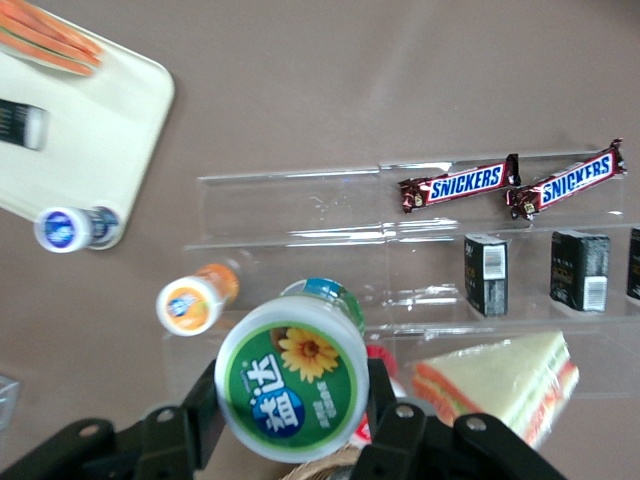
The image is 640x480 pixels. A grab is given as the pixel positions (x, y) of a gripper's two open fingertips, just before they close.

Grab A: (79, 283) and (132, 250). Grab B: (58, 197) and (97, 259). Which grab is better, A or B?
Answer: B

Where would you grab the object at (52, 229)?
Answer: [[71, 198], [83, 256]]

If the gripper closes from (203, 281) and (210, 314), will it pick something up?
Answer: No

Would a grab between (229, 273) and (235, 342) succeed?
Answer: No

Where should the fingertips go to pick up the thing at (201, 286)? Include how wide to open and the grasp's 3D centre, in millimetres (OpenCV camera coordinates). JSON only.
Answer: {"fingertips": [[177, 268], [221, 328]], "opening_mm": 76, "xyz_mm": [-127, 59, 390]}

